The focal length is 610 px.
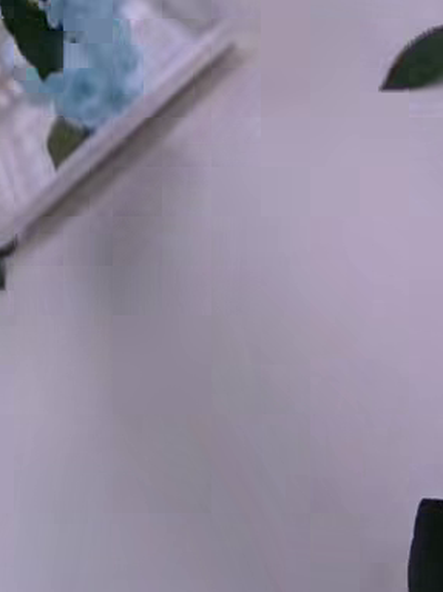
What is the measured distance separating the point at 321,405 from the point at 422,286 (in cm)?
10.0

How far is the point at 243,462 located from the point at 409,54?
1.107ft

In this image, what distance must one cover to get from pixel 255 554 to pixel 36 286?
1.121 feet

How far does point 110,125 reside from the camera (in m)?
0.587

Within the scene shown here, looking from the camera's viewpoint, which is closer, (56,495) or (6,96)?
(56,495)

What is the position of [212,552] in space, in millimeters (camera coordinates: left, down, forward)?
(7, 157, 397)

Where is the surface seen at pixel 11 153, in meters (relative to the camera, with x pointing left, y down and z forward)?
(0.265, -0.179, 0.736)

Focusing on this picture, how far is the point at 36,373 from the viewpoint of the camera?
0.548 m

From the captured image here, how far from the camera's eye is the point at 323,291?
0.437 m

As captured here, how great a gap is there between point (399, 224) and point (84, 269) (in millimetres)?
297

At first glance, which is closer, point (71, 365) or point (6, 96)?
point (71, 365)

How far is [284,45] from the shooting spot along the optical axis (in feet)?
1.884

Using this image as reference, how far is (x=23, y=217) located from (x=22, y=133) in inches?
7.54

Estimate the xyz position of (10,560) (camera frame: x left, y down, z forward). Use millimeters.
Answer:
(160, 198, 473)

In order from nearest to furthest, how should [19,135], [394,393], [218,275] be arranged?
[394,393], [218,275], [19,135]

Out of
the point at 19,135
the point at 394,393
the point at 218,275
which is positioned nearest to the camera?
the point at 394,393

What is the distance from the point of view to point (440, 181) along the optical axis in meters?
0.427

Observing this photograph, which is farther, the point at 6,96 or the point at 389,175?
the point at 6,96

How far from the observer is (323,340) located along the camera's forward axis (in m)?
0.420

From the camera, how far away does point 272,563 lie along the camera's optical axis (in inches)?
14.83

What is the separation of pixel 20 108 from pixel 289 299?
0.519m

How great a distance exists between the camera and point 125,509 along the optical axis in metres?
0.442

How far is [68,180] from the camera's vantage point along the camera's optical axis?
606 mm
